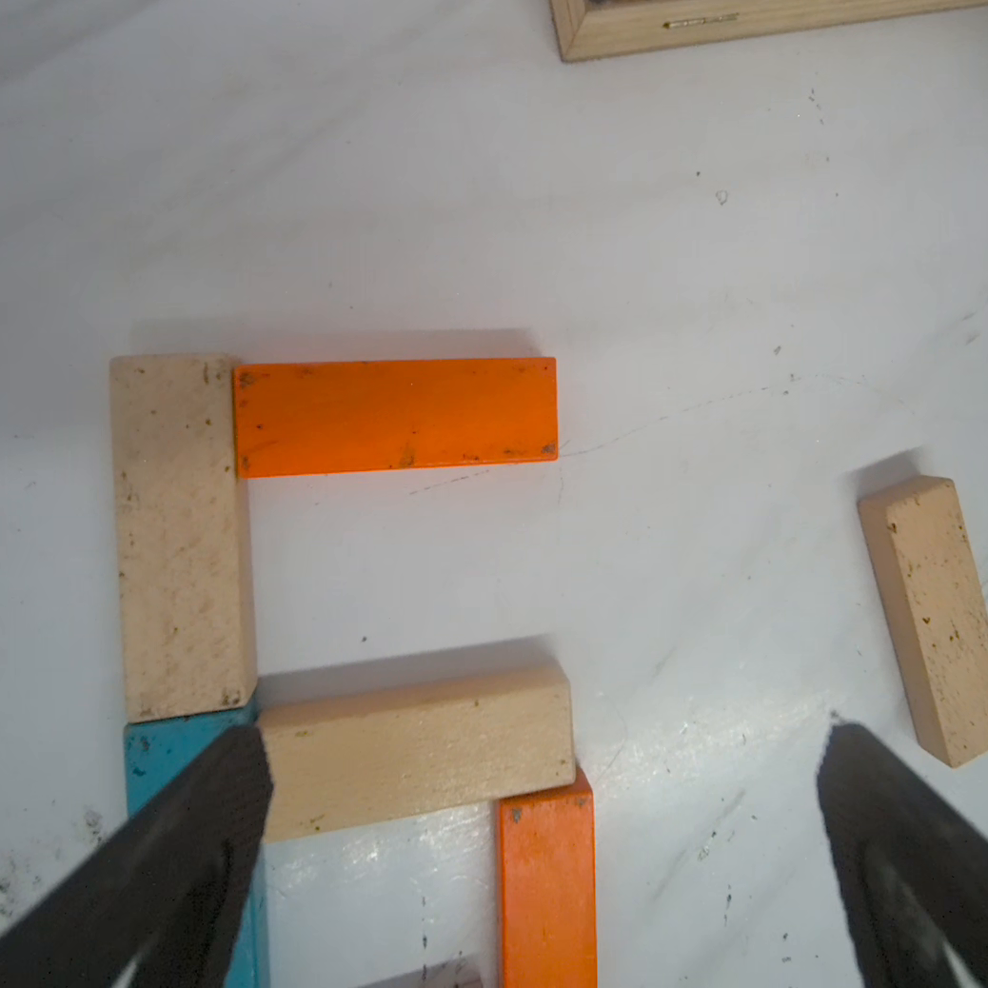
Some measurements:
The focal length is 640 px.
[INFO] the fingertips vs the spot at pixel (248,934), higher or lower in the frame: higher
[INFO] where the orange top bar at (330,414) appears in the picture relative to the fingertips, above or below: above
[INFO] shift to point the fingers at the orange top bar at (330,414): left 60 millimetres, up 5 millimetres
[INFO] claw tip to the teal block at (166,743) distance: 127 millimetres
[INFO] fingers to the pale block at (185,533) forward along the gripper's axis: 74 millimetres
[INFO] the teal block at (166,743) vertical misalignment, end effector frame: down 62 millimetres
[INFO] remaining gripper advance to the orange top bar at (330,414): 94 millimetres
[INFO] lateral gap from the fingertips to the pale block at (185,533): left 95 millimetres
